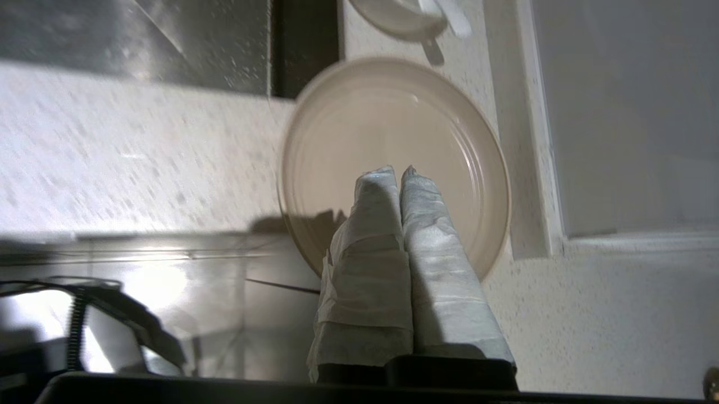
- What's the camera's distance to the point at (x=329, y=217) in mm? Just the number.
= 266
